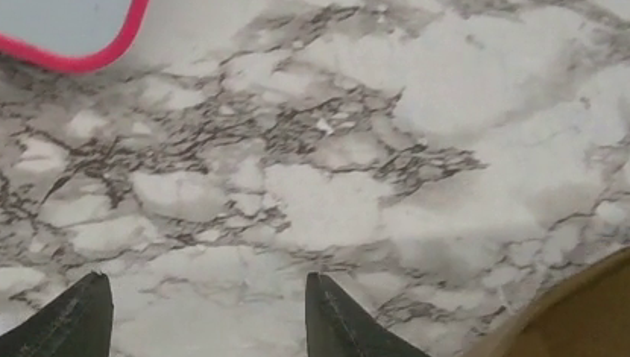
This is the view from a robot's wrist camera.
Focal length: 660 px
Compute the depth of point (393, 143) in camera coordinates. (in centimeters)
33.1 cm
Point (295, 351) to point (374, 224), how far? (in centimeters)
7.4 cm
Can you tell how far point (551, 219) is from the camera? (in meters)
0.355 m
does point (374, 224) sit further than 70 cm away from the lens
no
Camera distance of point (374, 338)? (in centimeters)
10.5 cm
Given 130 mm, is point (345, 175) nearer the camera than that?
no
